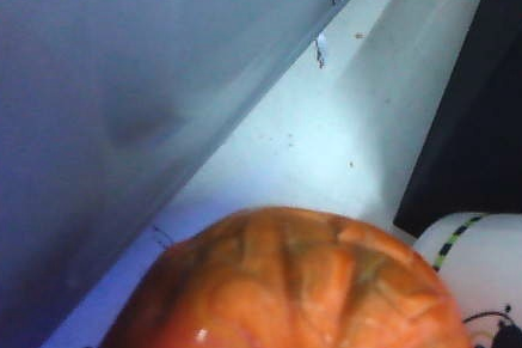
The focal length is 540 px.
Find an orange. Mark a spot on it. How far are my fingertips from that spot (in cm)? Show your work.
Where the fingertips would meet: at (283, 346), depth ≈ 9.6 cm
Orange: at (290, 323), depth ≈ 8.3 cm
Ahead = object depth − fingertip depth = 8.3 − 9.6 = -1.3 cm
Right of the fingertips ≈ 0.2 cm
Down from the fingertips ≈ -0.9 cm
Straight-line distance = √(ahead² + right² + down²) = √((-1.3)² + 0.2² + (-0.9)²) = 1.6 cm
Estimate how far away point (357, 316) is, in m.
0.085
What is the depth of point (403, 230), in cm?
17.1
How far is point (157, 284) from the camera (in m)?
0.090
